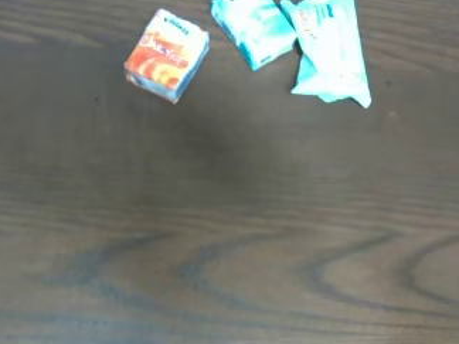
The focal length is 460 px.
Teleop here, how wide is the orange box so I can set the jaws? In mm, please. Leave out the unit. 56
